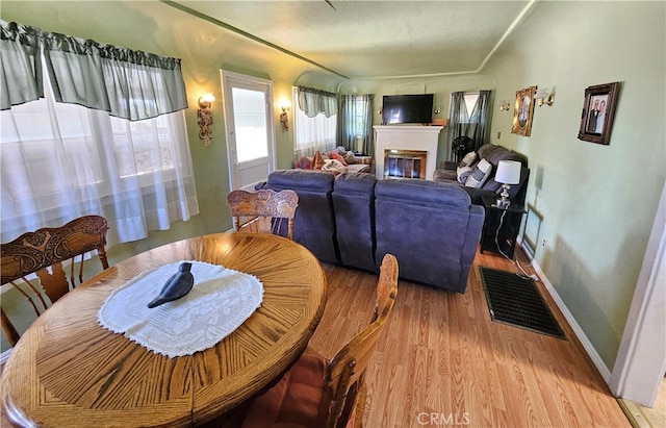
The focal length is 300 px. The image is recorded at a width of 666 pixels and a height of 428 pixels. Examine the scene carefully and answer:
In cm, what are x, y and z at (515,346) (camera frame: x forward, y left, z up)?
(196, -120, -87)

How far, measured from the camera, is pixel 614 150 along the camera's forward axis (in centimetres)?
183

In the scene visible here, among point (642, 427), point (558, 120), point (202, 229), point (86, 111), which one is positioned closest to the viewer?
point (642, 427)

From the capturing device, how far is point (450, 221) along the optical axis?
2170mm

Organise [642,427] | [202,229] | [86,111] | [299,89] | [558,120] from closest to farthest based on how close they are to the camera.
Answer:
[642,427] → [86,111] → [558,120] → [202,229] → [299,89]

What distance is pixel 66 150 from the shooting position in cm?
202

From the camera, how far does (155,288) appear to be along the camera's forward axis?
3.89ft

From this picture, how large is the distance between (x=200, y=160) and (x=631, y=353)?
3777mm

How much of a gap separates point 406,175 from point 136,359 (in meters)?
6.81

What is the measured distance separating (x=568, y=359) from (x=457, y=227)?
103cm

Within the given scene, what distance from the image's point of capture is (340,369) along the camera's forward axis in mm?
689

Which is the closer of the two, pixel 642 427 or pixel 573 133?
pixel 642 427

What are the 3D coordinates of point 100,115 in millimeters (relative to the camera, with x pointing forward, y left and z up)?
(2244, 1744, 741)

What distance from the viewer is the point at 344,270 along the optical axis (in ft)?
9.61

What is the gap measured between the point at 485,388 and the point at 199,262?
1674 millimetres

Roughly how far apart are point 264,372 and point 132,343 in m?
0.43

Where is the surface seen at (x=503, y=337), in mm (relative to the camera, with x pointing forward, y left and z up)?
(2037, -1158, -843)

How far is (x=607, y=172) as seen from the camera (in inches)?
74.3

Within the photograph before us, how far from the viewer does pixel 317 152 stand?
6074 millimetres

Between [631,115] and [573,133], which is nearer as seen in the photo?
[631,115]

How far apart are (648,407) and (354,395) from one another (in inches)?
70.9

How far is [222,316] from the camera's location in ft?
3.36
